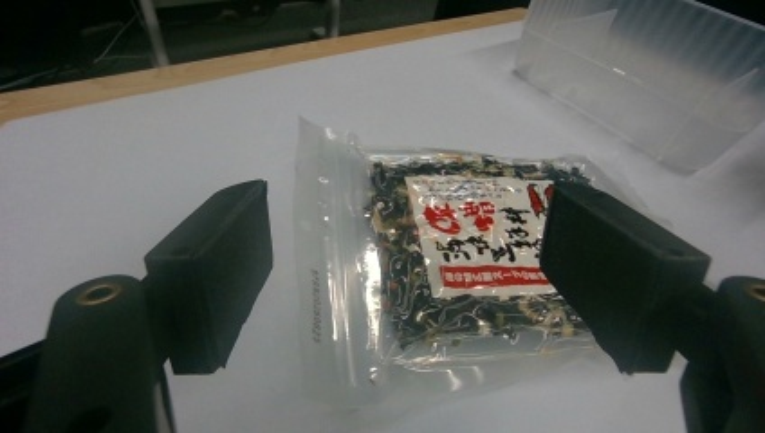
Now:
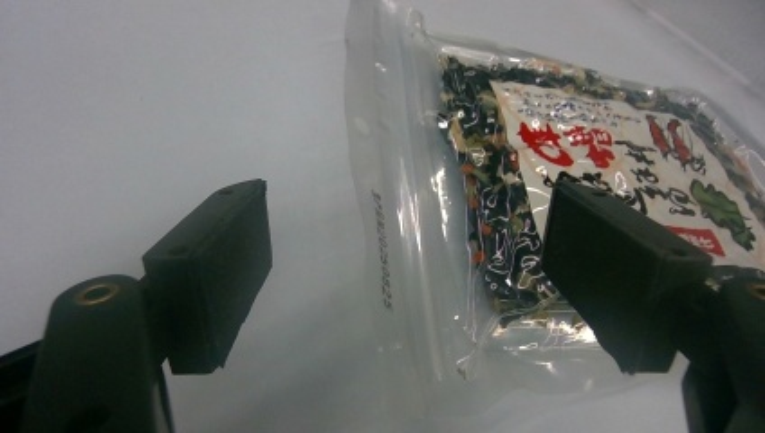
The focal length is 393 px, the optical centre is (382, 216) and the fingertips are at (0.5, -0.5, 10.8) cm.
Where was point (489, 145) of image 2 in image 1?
[399, 225]
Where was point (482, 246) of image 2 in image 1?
[389, 297]
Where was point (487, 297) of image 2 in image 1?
[391, 330]
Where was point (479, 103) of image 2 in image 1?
[394, 196]
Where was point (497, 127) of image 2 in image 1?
[406, 211]
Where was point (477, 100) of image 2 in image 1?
[393, 193]
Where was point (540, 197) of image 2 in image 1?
[433, 258]
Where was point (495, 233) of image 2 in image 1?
[399, 287]
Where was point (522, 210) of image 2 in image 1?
[419, 269]
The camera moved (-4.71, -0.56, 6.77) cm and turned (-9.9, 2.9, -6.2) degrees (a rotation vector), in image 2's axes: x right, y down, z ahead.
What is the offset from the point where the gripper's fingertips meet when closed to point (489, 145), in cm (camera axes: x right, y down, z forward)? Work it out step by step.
Same point in image 1: (399, 225)
Lens distortion: small
Without the rotation = (399, 225) rotated by (9.9, -2.9, 6.2) degrees = (382, 158)
Disparity in x = 382 - 489 = -107 px
Pixels from centre = 382 - 382 = 0 px
Depth = (focal length × move right - pixels from centre × move ahead) / disparity = (393 × (-4.71) - 0 × 6.77) / (-107) = (-1851.03 - 0) / (-107) = -1851.03 / (-107) = 17.3 cm
Right of the camera = (x - centre x) × depth / focal length = (489 - 382) × 17.3 / 393 = 4.7 cm
Down from the camera = (y - centre y) × depth / focal length = (145 - 216) × 17.3 / 393 = -3.1 cm
Offset = (right, down, depth) - fingertips = (4.7, -3.1, 17.3) - (0.5, -0.5, 10.8) = (4.2, -2.6, 6.5) cm
Would closing now pinch that exact spot? no
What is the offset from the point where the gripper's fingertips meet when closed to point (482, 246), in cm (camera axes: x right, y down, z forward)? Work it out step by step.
Same point in image 1: (389, 297)
Lens distortion: small
Without the rotation = (389, 297) rotated by (9.9, -2.9, 6.2) degrees = (364, 227)
Disparity in x = 364 - 482 = -118 px
Pixels from centre = 364 - 382 = -18 px
Depth = (focal length × move right - pixels from centre × move ahead) / disparity = (393 × (-4.71) - (-18) × 6.77) / (-118) = (-1851.03 - (-121.86)) / (-118) = -1729.17 / (-118) = 14.7 cm
Right of the camera = (x - centre x) × depth / focal length = (482 - 382) × 14.7 / 393 = 3.7 cm
Down from the camera = (y - centre y) × depth / focal length = (246 - 216) × 14.7 / 393 = 1.1 cm
Offset = (right, down, depth) - fingertips = (3.7, 1.1, 14.7) - (0.5, -0.5, 10.8) = (3.2, 1.6, 3.9) cm
Would closing now pinch that exact spot? no
